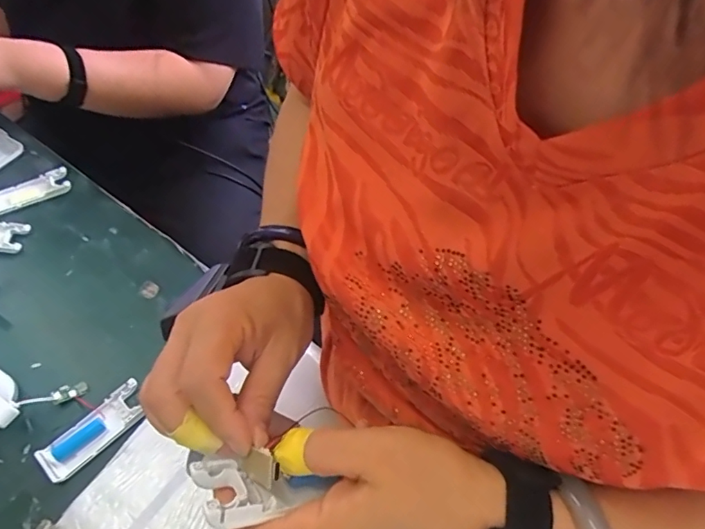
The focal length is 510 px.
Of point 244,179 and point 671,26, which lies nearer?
point 671,26

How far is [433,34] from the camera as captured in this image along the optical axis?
223 millimetres

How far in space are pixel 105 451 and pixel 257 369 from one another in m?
0.303

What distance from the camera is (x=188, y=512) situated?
0.437 meters

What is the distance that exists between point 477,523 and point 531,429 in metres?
0.050

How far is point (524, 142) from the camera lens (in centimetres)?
18.3

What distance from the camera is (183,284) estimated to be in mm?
602

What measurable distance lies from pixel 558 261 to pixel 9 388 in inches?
20.62

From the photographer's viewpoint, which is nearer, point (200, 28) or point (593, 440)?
point (593, 440)

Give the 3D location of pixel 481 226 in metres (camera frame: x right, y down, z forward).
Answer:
(0.056, -0.016, 0.221)

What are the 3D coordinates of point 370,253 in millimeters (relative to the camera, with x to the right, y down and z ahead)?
(9, -5, 262)

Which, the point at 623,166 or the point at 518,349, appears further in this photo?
the point at 518,349

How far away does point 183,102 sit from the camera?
84.8 cm

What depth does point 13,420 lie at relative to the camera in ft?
1.582

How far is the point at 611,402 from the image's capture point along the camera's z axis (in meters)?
0.199

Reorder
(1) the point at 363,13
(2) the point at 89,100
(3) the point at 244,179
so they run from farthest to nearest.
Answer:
(3) the point at 244,179
(2) the point at 89,100
(1) the point at 363,13

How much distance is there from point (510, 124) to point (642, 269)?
0.072 m

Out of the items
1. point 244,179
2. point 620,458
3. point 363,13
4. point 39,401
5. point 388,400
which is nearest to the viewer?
point 620,458

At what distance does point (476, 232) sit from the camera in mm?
222

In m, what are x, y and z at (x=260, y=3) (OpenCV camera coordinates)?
(-0.157, -0.443, 0.885)

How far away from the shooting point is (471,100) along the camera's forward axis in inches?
8.16

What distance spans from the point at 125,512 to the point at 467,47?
45.3cm

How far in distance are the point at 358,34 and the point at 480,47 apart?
0.071 metres
